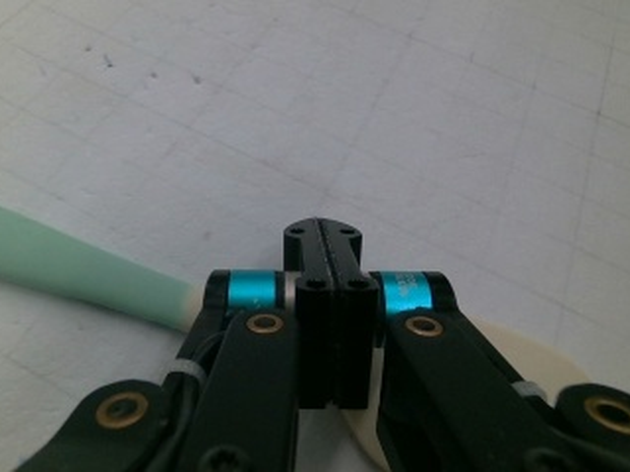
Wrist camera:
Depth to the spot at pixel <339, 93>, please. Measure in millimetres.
Approximately 146 millimetres.
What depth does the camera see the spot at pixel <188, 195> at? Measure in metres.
Its depth is about 0.12 metres.
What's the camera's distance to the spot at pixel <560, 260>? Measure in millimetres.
About 130 millimetres.
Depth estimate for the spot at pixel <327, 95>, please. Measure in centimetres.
Close to 14 centimetres.
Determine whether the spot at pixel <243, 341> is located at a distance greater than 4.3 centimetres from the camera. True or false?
True.
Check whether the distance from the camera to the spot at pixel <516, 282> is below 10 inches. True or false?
True.
